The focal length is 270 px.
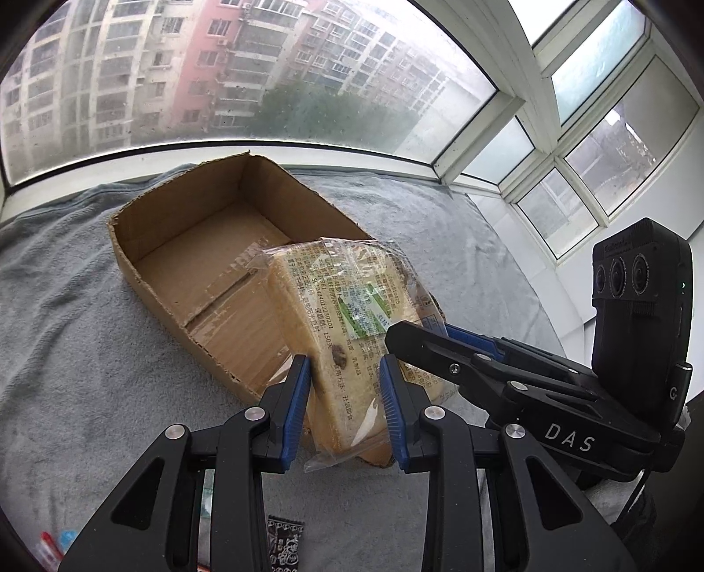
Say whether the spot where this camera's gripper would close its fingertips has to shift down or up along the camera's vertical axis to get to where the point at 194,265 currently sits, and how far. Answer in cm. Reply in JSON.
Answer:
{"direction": "up", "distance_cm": 5.8}

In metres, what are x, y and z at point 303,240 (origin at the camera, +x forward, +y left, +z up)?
(0.276, 0.044, 0.054)

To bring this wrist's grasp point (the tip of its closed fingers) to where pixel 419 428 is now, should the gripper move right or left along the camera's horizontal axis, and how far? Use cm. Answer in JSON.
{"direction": "right", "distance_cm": 2.3}

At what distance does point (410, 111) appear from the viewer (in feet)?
1.350

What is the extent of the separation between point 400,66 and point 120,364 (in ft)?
1.623

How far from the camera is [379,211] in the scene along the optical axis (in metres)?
0.404

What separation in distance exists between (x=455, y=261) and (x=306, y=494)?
417 mm

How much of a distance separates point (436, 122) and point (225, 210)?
1.552 feet

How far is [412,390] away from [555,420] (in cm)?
5.5

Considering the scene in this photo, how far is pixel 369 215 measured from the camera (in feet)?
1.261

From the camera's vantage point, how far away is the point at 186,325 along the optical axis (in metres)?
0.182

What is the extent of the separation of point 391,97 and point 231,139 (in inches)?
10.41

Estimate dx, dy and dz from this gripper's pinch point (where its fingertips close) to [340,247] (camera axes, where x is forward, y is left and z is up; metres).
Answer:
(0.024, 0.003, 0.061)

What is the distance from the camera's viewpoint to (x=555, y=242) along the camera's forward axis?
3.342 feet

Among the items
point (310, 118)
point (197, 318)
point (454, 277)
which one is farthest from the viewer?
point (454, 277)

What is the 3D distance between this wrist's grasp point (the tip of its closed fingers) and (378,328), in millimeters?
25

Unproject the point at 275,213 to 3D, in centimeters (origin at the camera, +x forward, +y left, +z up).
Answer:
(27.0, 7.5, 8.3)

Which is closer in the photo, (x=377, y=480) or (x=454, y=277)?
(x=377, y=480)

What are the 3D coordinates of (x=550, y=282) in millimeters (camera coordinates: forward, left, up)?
(1009, -959, 47)

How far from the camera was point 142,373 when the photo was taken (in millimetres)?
148

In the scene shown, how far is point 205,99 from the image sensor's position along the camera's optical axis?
21.7cm

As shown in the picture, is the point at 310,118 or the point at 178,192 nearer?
the point at 178,192

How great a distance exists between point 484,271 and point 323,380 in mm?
480

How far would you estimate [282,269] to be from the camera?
0.137 meters

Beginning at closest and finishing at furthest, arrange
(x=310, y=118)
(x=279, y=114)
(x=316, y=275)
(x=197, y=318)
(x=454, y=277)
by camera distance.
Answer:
(x=316, y=275) < (x=197, y=318) < (x=279, y=114) < (x=310, y=118) < (x=454, y=277)

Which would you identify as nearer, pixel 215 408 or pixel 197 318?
pixel 215 408

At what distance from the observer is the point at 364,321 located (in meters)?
0.138
